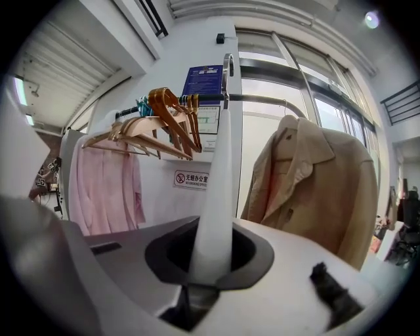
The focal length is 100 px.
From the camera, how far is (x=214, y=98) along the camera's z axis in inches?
12.04

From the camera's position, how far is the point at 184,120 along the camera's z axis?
0.995ft

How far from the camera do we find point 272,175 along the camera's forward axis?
0.345m

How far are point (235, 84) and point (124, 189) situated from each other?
1.053m

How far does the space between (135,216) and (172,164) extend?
45.1 cm

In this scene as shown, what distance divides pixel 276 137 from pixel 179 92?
806 millimetres

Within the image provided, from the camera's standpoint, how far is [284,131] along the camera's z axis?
0.944 ft

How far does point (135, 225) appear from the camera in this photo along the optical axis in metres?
0.513

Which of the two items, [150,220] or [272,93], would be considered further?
[272,93]

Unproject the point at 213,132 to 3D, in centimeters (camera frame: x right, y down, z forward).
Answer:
(1.9, -22.0, 60.7)

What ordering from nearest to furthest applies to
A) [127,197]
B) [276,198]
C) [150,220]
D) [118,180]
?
[276,198] < [118,180] < [127,197] < [150,220]

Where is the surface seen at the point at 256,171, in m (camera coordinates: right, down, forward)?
(0.175, 0.015, 0.356)

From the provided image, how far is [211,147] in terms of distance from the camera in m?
0.593

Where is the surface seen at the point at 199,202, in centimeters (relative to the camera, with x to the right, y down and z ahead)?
(-7.6, 23.5, 63.4)

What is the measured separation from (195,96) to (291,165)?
1.192 feet

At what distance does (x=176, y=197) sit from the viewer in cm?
66.4

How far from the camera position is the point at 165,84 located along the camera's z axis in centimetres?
75.0

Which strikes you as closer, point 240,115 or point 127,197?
point 127,197

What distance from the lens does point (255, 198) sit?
32.2 centimetres

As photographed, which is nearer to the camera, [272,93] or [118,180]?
[118,180]

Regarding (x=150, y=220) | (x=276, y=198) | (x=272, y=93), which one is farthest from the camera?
(x=272, y=93)

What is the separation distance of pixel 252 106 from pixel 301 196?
1.038 metres

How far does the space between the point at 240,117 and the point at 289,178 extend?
55.9 centimetres
